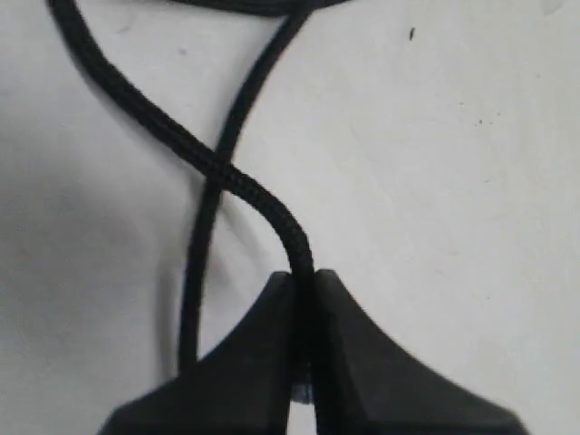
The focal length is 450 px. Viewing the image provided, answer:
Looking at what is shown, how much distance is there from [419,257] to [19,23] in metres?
0.181

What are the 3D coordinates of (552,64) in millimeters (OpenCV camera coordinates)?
(142, -73, 244)

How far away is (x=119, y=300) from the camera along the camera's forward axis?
0.493 feet

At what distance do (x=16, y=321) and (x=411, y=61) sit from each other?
0.585ft

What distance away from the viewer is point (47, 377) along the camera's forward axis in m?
0.142

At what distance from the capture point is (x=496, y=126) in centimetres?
22.9

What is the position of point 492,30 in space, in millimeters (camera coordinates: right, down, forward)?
(99, -82, 219)

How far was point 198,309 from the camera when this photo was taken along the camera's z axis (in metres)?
0.161

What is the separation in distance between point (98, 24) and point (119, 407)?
126mm

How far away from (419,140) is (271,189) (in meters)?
0.078

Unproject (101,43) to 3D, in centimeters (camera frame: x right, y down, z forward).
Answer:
(-5.8, -4.8, 13.9)

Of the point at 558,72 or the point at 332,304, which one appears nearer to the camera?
the point at 332,304

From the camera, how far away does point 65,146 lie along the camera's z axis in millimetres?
137

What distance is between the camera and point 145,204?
0.493 ft

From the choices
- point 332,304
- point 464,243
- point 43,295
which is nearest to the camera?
point 332,304

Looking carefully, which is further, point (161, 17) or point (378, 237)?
point (378, 237)

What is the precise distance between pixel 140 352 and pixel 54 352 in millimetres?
27

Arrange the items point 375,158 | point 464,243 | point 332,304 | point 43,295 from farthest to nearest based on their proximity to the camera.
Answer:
point 464,243 → point 375,158 → point 43,295 → point 332,304

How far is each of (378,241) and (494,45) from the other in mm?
113

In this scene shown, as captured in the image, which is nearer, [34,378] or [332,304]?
[332,304]

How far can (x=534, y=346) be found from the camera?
267 mm

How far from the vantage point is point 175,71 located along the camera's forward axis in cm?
15.0

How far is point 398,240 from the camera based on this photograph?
206 mm
